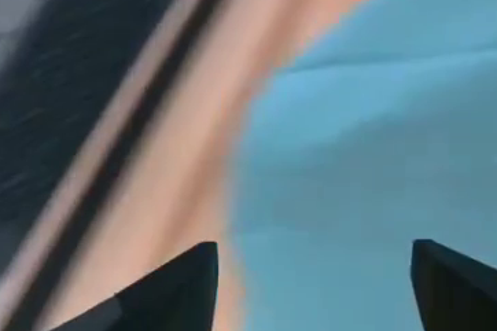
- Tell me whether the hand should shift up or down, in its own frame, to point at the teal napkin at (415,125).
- down
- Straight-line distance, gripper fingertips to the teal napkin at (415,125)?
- around 30.0 centimeters
